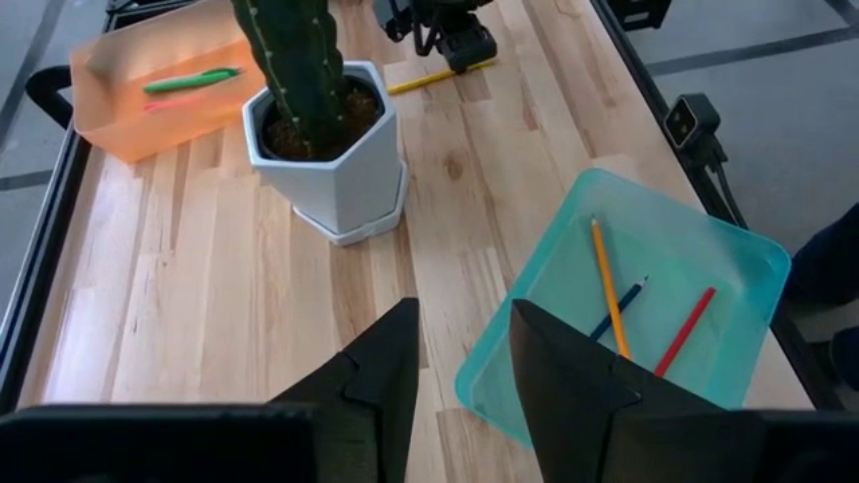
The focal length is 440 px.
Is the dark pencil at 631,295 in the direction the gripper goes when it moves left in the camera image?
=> no
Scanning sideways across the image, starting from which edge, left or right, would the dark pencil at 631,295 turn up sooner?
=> right
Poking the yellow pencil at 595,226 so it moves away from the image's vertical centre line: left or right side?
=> left
